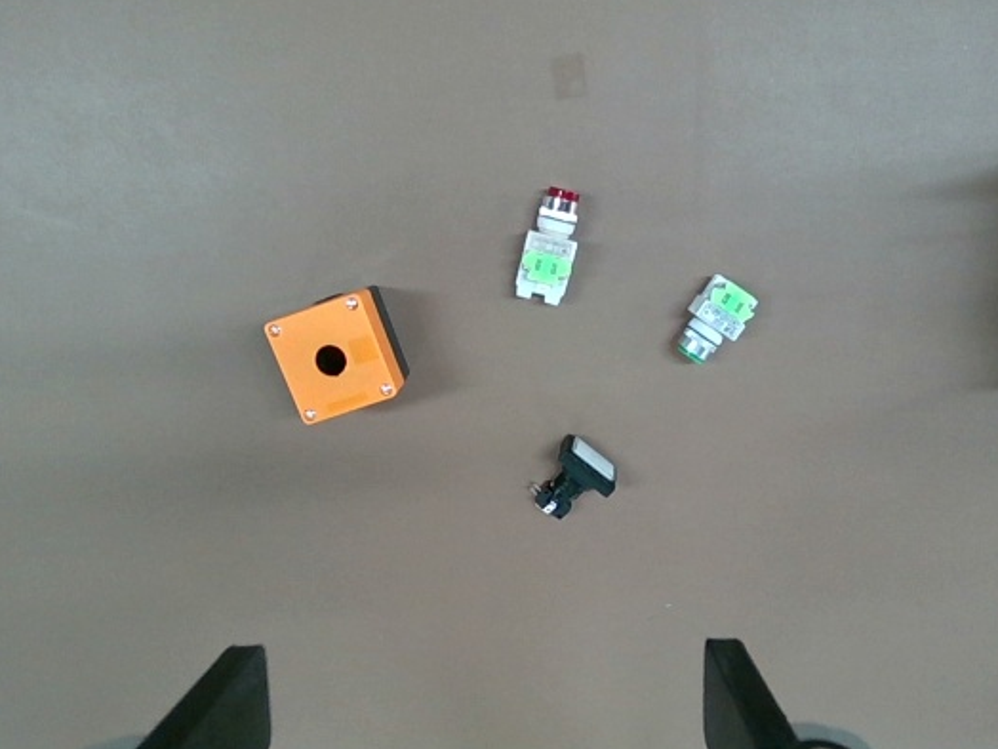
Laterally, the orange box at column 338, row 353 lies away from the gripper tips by 5 inches left.
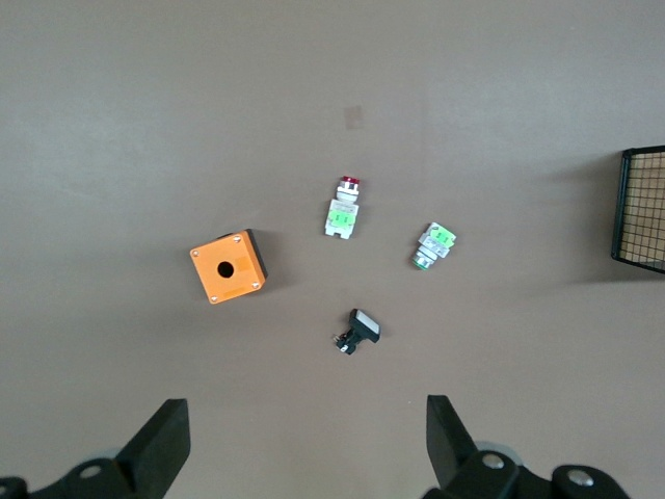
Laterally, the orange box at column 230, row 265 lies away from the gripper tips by 5 inches left.
